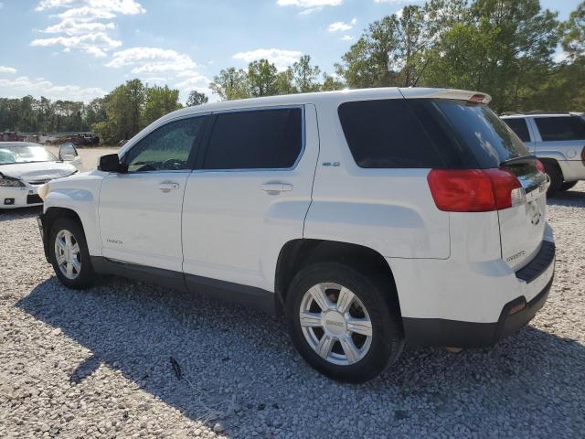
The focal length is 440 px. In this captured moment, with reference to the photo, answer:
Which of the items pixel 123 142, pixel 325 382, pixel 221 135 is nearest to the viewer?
pixel 325 382

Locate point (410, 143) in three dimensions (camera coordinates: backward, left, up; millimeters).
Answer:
(-2602, -697, 450)

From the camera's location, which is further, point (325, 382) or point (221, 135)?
point (221, 135)

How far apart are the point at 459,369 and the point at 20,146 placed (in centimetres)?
1154

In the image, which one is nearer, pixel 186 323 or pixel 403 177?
pixel 403 177

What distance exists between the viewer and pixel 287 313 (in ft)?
10.1

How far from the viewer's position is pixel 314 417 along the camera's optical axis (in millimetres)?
2623

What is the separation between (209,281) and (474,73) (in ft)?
101

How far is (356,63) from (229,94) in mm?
15268

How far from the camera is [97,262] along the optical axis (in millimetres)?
4434

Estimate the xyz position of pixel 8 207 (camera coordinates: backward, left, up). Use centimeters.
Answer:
(-944, 607, 26)

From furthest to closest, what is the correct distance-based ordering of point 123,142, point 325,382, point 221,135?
point 123,142
point 221,135
point 325,382

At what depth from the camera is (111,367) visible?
324cm

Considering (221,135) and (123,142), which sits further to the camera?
(123,142)

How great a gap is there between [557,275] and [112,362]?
4.56m

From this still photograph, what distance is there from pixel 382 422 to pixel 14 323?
3440 mm

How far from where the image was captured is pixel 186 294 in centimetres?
468

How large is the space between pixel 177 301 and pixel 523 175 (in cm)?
333

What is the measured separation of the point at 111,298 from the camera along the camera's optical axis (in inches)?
182

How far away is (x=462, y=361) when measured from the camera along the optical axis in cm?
319

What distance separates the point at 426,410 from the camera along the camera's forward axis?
2656mm

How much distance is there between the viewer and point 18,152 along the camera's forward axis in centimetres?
1073

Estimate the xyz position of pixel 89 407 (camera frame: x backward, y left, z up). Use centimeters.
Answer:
(-278, 128, -118)
